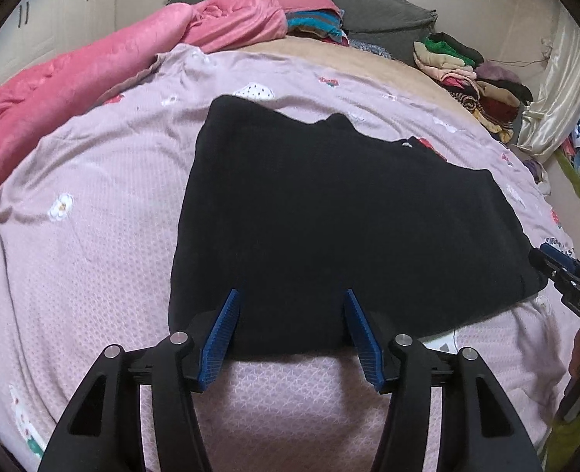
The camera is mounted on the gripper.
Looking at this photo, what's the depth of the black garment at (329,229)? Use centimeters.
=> roughly 16 cm
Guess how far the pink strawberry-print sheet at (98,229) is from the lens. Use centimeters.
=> roughly 15 cm
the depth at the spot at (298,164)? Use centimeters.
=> roughly 19 cm
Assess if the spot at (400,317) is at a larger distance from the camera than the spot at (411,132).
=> nope
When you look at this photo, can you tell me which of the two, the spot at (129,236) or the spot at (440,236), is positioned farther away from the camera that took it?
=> the spot at (440,236)
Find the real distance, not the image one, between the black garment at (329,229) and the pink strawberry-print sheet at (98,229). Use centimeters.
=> roughly 19 cm
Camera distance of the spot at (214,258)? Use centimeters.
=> roughly 13 cm
